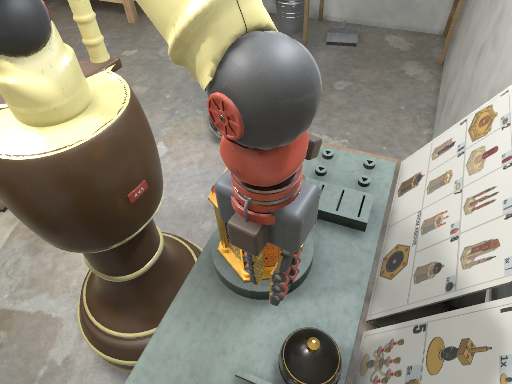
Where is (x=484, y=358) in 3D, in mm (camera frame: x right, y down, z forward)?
(250, 182, 409)

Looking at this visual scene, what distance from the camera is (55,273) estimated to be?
5.525ft

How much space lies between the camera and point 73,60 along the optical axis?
28.87 inches

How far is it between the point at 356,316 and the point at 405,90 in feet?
7.371

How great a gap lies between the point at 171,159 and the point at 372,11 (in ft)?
7.121

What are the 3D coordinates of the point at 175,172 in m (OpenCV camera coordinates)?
(-0.450, -0.109, 2.087)

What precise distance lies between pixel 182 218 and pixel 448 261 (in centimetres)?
146.8

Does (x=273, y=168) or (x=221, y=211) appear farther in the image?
(x=221, y=211)

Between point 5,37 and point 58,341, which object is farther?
point 58,341

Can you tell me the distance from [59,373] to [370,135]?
1.932 metres

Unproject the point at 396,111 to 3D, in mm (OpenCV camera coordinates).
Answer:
(893, -512, 2370)

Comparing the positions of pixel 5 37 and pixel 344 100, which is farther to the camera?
pixel 344 100

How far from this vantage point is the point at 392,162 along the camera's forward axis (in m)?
0.886

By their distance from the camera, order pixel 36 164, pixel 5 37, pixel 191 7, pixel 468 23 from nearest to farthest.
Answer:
pixel 191 7
pixel 5 37
pixel 36 164
pixel 468 23

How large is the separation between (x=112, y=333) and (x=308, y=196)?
117.7cm

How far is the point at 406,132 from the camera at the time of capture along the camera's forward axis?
223.0 centimetres

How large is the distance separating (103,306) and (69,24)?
3157 millimetres

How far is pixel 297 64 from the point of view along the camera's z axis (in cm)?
23.7

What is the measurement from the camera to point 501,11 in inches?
49.74

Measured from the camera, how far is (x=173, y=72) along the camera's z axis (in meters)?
2.808

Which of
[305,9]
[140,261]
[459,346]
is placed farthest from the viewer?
[305,9]

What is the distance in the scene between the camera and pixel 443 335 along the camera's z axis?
476 millimetres

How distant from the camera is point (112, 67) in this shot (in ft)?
3.003
